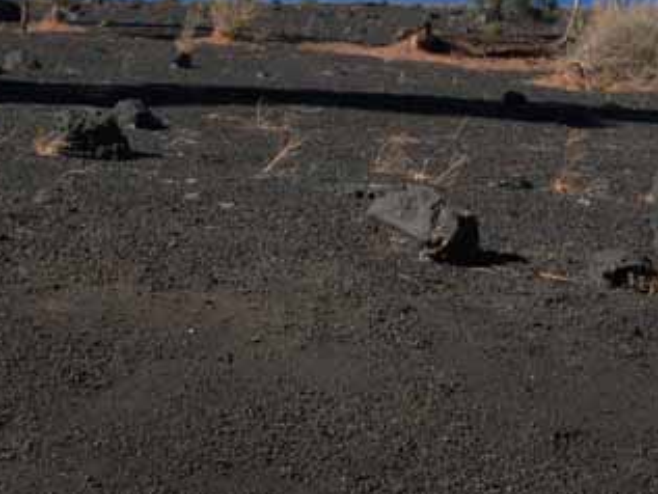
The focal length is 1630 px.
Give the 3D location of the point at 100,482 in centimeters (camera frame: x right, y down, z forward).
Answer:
(-65, 67, 469)

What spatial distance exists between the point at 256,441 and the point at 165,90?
10.2 m

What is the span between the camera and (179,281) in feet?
20.2

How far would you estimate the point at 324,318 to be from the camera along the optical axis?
5.90 meters

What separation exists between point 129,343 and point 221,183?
9.95ft

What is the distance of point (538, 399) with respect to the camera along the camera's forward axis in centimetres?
543

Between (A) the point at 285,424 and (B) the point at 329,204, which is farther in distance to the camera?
(B) the point at 329,204

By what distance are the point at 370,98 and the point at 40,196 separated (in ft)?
25.7

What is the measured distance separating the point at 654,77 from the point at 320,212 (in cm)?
1263

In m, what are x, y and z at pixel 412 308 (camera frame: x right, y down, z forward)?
(0.31, 0.23, 6.10)

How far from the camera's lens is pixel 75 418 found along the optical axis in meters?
5.00

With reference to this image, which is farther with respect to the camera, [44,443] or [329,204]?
[329,204]

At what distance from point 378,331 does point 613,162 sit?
212 inches

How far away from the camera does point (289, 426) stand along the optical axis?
5.09 meters

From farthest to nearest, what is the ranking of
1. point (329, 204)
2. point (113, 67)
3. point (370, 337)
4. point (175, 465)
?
point (113, 67)
point (329, 204)
point (370, 337)
point (175, 465)

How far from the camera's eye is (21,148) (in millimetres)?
9309

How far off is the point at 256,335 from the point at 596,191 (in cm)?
410

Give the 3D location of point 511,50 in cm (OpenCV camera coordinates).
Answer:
(268, -288, 2377)

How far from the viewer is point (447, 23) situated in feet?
97.9

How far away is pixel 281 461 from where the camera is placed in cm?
491

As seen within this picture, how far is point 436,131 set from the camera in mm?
12464

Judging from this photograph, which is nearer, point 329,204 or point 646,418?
point 646,418

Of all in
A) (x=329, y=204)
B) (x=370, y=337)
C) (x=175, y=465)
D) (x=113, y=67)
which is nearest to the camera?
(x=175, y=465)
